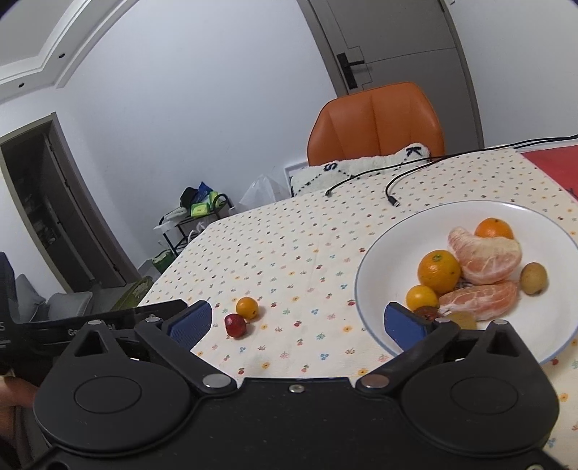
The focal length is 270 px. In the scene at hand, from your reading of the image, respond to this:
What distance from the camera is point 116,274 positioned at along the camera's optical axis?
8.176ft

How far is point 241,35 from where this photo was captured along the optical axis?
4.443 ft

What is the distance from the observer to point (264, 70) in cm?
147.4

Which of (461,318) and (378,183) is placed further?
(378,183)

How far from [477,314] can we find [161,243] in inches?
93.41

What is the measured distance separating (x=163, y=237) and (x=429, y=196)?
7.169 ft

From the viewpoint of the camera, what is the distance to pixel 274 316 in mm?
281

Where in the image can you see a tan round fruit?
(534, 277)

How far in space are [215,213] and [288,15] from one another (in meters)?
1.459

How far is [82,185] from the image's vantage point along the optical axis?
2006 millimetres

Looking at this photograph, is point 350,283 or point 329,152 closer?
point 350,283

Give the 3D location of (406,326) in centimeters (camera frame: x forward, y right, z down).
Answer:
(10.3, 4.6, 3.7)

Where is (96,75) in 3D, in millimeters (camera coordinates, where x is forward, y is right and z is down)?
(1568, -1805, -1468)

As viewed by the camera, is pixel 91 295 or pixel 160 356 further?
pixel 91 295

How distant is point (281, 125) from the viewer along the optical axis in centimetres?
166.1

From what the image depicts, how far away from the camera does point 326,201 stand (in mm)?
496

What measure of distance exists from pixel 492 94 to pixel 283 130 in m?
1.333

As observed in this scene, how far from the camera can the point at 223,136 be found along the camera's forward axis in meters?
1.766
